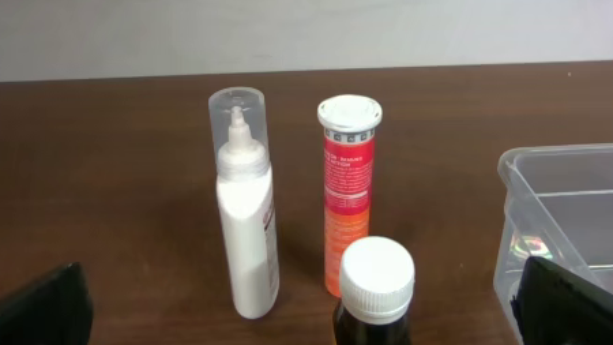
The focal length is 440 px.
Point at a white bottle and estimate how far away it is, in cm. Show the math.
Position in the image: (244, 182)
Edges: (221, 214), (272, 210)
Size in the image = √((272 − 221)² + (214 − 210)²) = 51 px
Actual size ≈ 2.9 cm
Distance from the camera = focal length × actual size ÷ size in the image = 440 × 2.9 ÷ 51 = 25.0 cm
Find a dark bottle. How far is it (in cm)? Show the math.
Position in the image: (378, 269)
Edges: (340, 303), (408, 304)
Size in the image = √((408 − 340)² + (304 − 303)²) = 68 px
Actual size ≈ 2.7 cm
Distance from the camera = focal length × actual size ÷ size in the image = 440 × 2.7 ÷ 68 = 17.5 cm
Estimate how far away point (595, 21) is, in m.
0.60
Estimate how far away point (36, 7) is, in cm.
57.5
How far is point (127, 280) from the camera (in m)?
0.32
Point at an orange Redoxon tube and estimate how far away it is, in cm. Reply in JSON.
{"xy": [350, 112], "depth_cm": 23.6}
